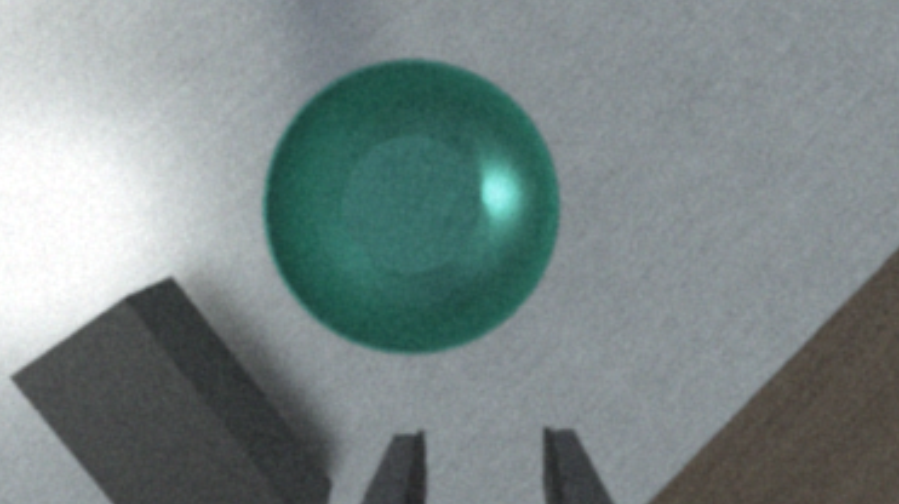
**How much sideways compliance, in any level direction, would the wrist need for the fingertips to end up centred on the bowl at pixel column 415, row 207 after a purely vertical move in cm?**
3.7 cm

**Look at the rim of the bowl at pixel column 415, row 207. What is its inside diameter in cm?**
17.0 cm

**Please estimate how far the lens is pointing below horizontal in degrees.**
83°

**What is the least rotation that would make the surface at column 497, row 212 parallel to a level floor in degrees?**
38°

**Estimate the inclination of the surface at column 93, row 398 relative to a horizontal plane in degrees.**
0°

